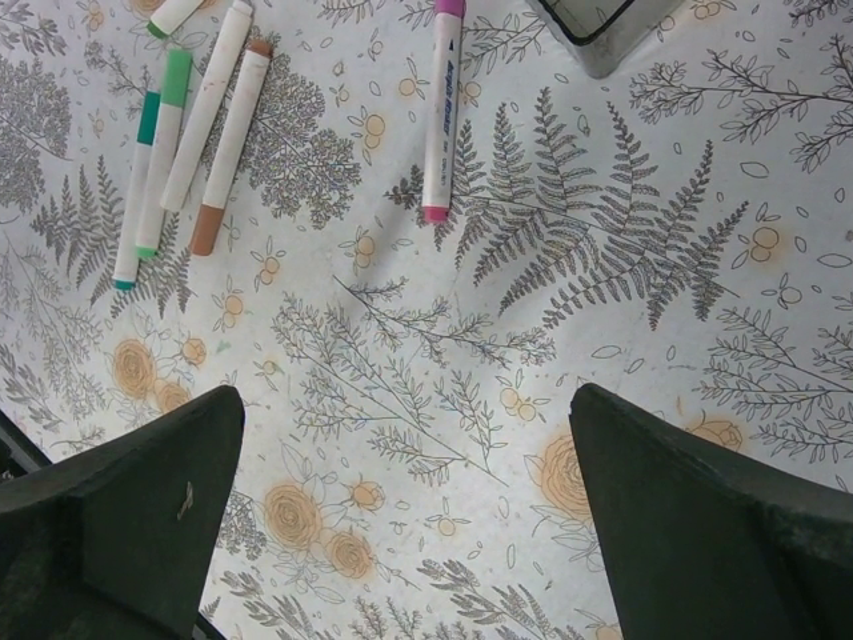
(1) Relative position in the image: is the teal-capped marker @ (127, 263) right or left of the white marker @ (256, 59)?
Solution: Left.
(2) which way does the white marker @ (256, 59) move in the image to get to the teal-capped marker @ (127, 263), up or down?
Solution: Down.
